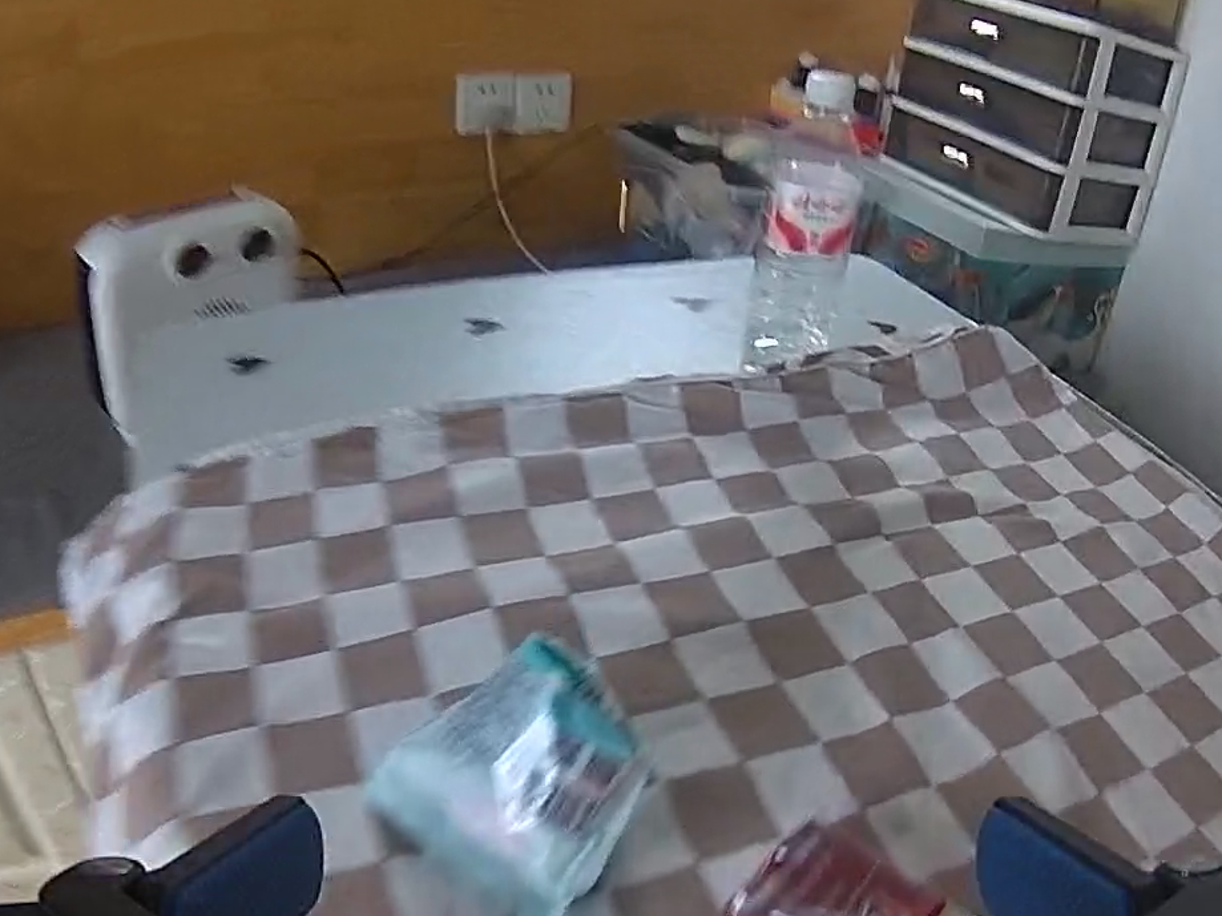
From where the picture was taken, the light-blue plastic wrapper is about 33.7 centimeters away.
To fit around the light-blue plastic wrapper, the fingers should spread 7.8 centimeters.
